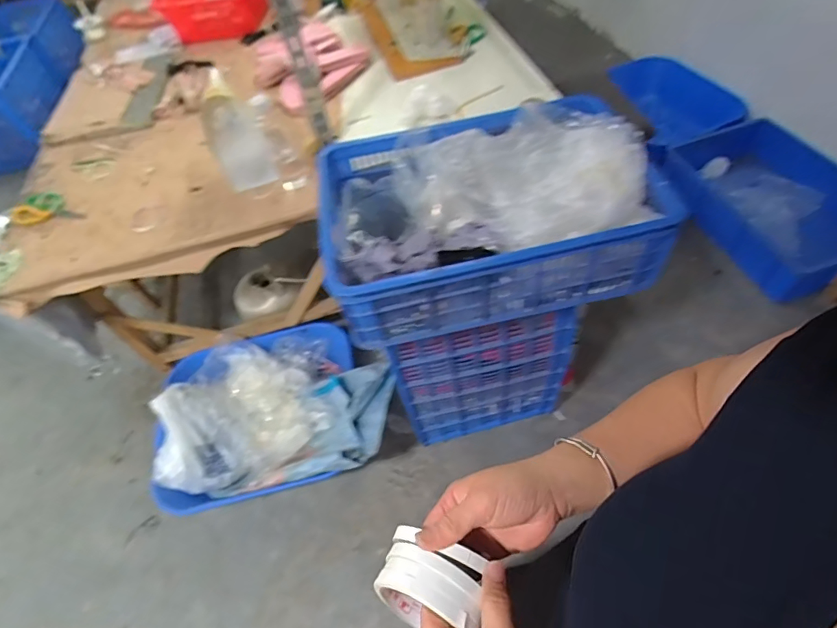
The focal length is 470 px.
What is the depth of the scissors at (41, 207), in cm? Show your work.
Edges: (12, 223), (82, 213)
True size across the line of sight ≈ 16.1 cm
Size in pixels = √((82 - 12)² + (223 - 213)²) = 71 px
Depth = focal length × true size / size in pixels = 470 × 16.1 / 71 = 106.6 cm
